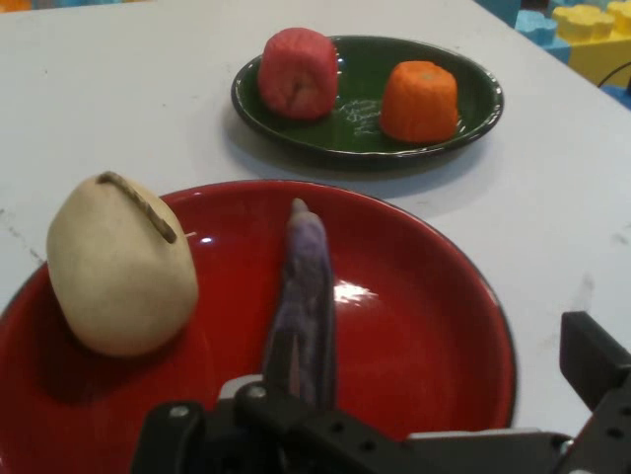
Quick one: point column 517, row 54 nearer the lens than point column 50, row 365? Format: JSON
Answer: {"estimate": false}
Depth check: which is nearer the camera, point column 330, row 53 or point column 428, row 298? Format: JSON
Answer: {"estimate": "point column 428, row 298"}
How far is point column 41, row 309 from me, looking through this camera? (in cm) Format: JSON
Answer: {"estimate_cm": 29.7}
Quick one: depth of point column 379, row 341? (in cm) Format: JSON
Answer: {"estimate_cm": 31.7}
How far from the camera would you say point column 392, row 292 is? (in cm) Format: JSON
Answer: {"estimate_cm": 34.2}
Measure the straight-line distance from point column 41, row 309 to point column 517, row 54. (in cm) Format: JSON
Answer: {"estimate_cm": 52.9}
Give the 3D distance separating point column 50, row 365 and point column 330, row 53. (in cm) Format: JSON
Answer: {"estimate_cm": 32.0}
